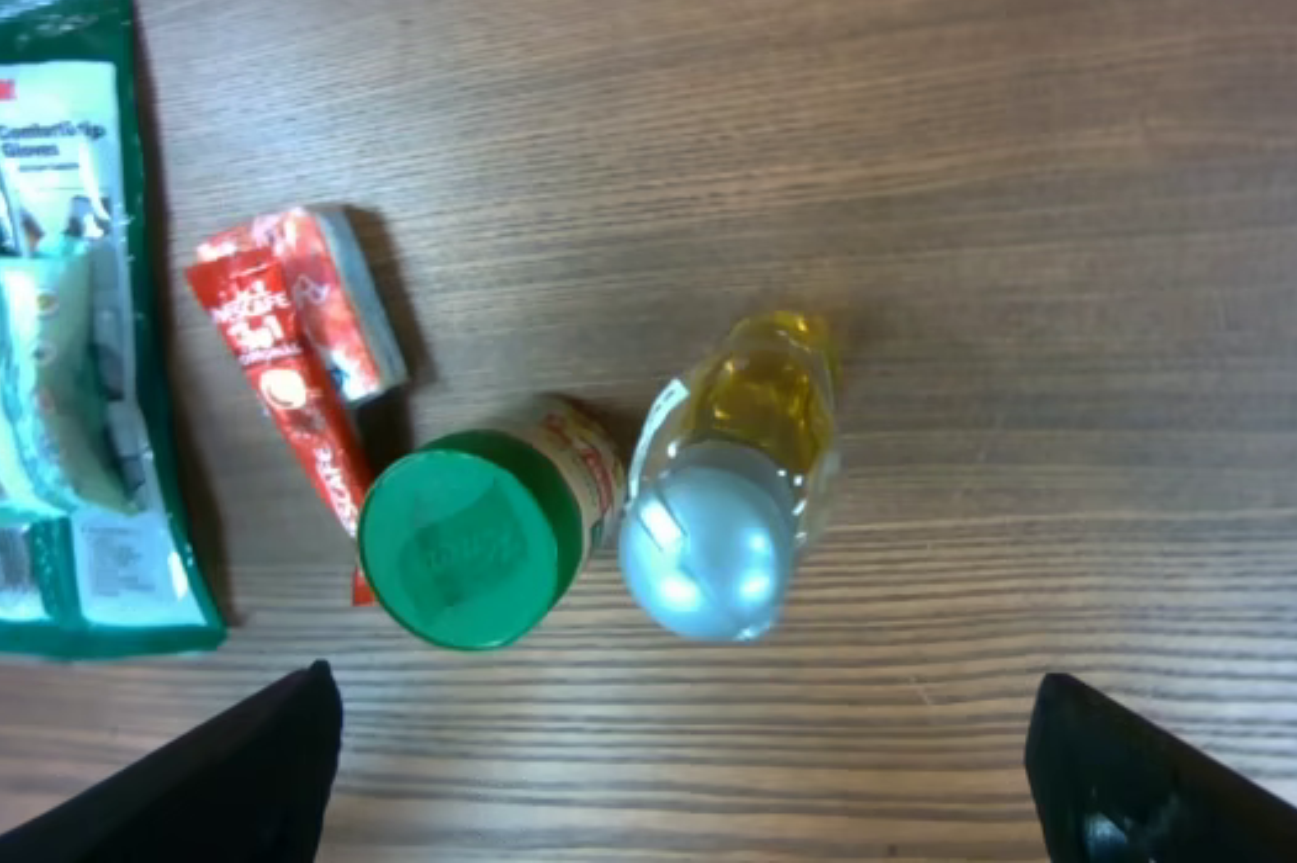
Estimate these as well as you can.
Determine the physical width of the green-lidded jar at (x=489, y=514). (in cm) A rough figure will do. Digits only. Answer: 6
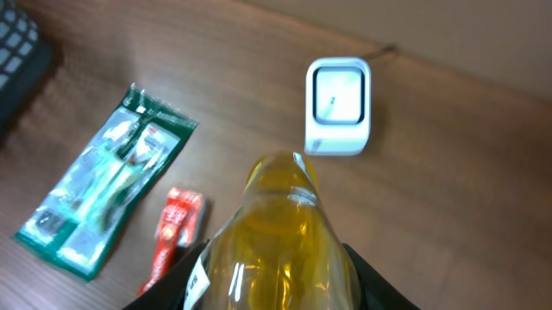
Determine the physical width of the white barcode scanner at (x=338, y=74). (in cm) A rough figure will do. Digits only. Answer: 9
